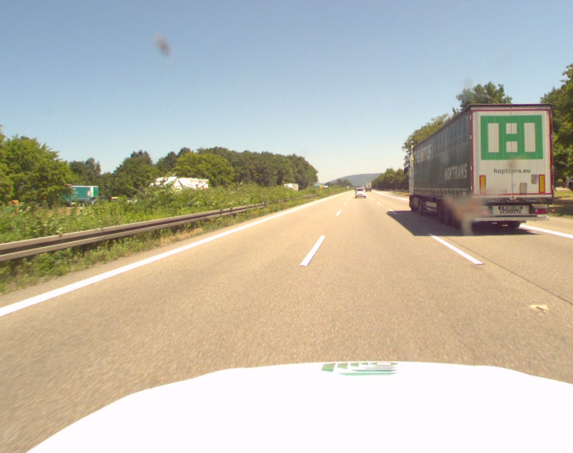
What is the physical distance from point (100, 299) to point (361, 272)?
418 cm

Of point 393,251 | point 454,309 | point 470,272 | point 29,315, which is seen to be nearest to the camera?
point 454,309

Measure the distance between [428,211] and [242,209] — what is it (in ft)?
32.7

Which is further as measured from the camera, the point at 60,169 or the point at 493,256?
the point at 60,169

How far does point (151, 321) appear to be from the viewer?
5.97 meters

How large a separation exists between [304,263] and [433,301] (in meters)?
4.09

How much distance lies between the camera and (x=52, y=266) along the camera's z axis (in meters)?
10.5

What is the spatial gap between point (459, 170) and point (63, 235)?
38.1ft

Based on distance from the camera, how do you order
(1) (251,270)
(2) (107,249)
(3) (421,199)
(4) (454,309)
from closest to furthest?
(4) (454,309) < (1) (251,270) < (2) (107,249) < (3) (421,199)

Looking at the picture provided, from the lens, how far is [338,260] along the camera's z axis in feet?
33.7

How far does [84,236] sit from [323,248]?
5570mm

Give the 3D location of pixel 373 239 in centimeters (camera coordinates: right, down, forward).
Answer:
(269, 38, 1386)

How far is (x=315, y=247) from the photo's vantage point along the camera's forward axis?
1254 cm

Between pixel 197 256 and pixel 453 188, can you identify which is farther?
pixel 453 188

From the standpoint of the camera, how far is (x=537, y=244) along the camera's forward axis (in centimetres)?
1134

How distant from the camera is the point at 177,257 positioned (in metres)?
11.6

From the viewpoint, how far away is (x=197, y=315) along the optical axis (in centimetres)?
612

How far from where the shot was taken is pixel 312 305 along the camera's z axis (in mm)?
6276

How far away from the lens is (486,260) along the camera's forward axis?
30.1 feet

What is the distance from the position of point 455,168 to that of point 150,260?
10383mm

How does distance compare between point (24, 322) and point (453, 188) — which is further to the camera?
point (453, 188)

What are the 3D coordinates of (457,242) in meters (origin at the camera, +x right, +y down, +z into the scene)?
(4.71, 0.43, 12.28)

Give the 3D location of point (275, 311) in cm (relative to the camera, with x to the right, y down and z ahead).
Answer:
(-9, 104, 619)
